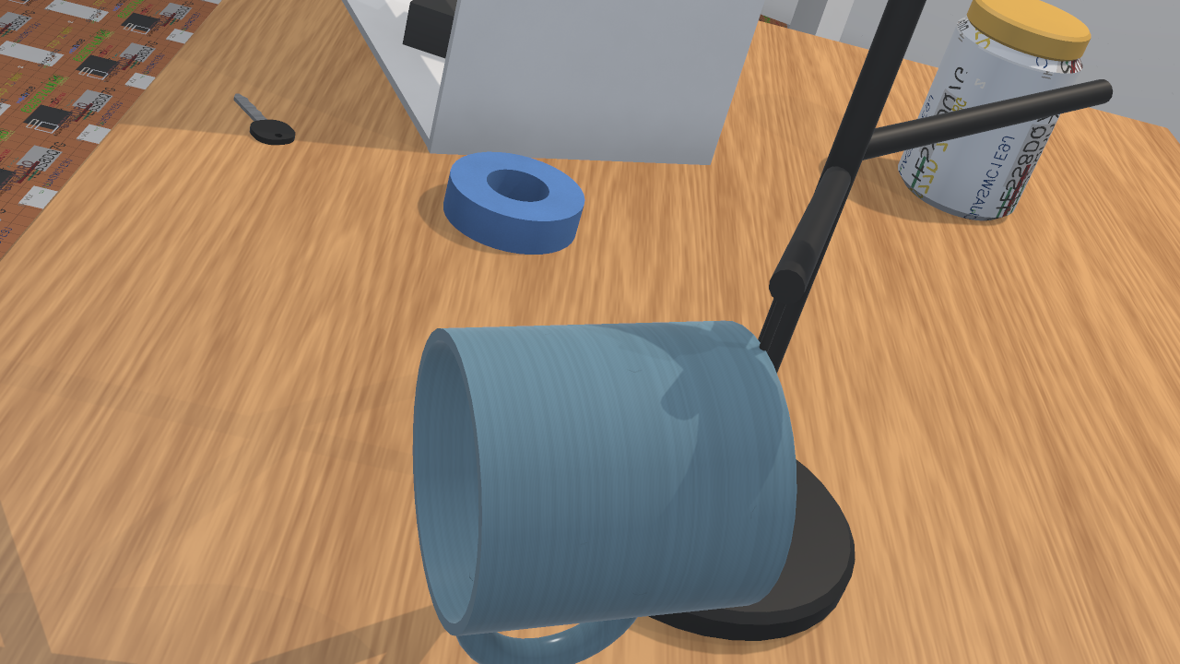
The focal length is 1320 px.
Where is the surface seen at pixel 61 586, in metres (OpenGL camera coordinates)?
(-0.162, -0.078, -0.406)

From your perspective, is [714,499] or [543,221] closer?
[714,499]

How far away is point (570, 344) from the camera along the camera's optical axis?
320mm

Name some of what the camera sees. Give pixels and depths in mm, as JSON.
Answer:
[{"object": "key", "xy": [265, 126], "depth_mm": 678}, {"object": "jar", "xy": [985, 73], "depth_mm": 763}]

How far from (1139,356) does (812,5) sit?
71.57 inches

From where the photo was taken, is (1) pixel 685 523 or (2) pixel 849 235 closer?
(1) pixel 685 523

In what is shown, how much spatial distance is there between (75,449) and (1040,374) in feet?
1.508

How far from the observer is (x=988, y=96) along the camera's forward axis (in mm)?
767

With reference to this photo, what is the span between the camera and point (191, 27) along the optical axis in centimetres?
279.3

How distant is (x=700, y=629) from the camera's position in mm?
451

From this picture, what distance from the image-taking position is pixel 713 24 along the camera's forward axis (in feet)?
2.380

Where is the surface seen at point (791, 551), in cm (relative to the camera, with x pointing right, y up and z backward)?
(7.4, -8.0, -48.4)

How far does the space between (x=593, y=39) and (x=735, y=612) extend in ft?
1.176

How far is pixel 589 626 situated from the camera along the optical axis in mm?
377

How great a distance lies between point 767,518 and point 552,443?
57mm

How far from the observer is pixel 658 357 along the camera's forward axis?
0.321 m

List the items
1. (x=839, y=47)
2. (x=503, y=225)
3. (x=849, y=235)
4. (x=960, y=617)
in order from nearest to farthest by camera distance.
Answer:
(x=960, y=617)
(x=503, y=225)
(x=849, y=235)
(x=839, y=47)

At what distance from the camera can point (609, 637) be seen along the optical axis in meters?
0.375
